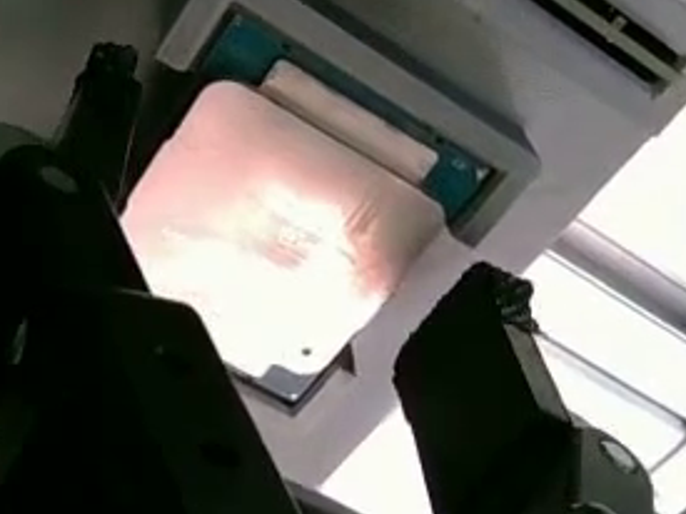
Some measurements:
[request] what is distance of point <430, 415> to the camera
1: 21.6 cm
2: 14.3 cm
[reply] 2
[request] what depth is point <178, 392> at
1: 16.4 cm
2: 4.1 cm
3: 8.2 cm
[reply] 3
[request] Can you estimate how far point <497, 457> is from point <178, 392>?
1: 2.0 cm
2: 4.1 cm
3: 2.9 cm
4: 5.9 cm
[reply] 4
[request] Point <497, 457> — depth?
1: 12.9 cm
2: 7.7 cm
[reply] 1
